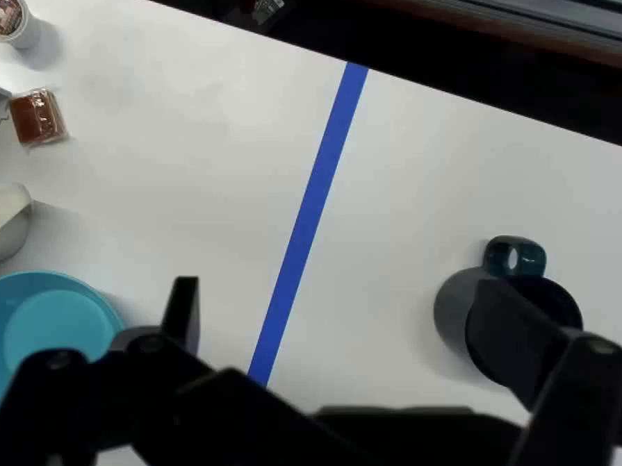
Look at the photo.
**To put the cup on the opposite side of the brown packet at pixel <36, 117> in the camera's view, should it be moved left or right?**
left

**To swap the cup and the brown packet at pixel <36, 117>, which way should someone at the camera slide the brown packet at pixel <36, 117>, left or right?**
right

